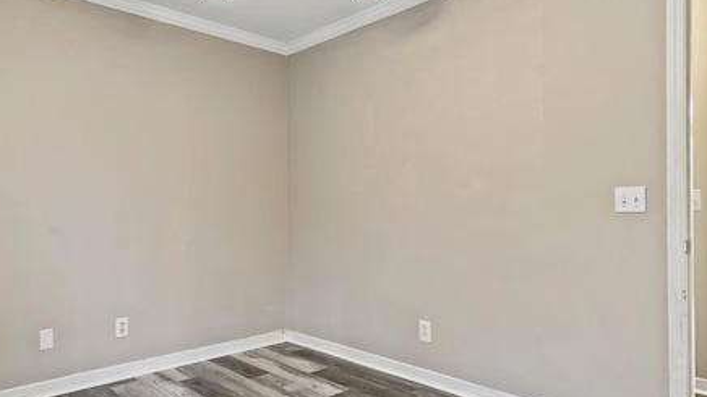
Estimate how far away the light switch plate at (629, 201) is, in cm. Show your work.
Edge pixels: (614, 199), (646, 199)
Real size ≈ 14.6 cm
Size in the image = 646 - 614 = 32 px
Focal length ≈ 480 px
Depth = focal length * real size / size in the image = 480 * 14.6 / 32 = 219.0 cm
